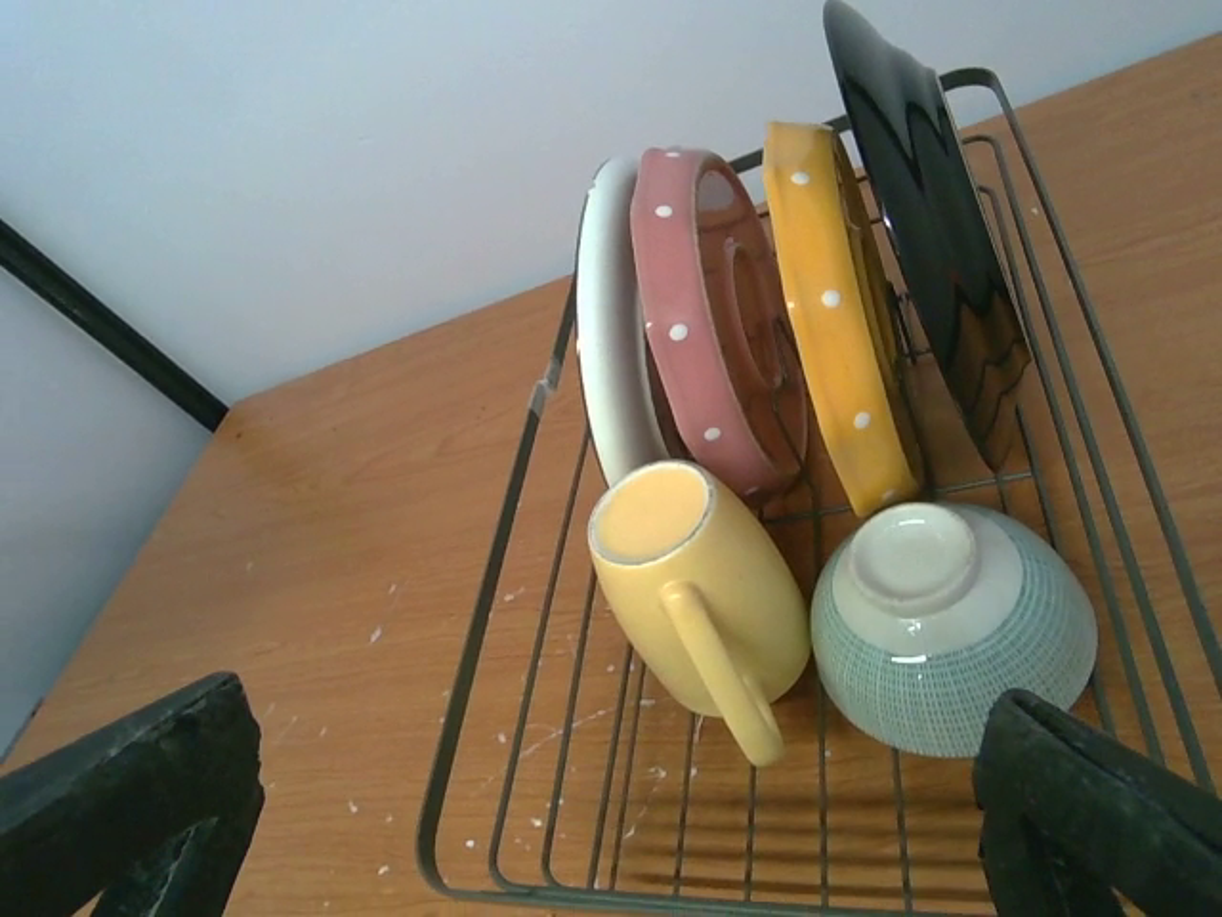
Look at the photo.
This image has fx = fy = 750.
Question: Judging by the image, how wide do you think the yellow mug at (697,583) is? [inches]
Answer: 2.8 inches

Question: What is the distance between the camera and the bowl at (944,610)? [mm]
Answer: 270 millimeters

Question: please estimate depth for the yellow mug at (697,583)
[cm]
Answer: 28.4 centimeters

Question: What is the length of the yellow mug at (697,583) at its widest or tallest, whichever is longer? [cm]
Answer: 11.3 centimeters

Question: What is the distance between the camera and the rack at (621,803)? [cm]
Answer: 36.0 centimeters

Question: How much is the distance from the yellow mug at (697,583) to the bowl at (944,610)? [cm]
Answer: 8.9 centimeters

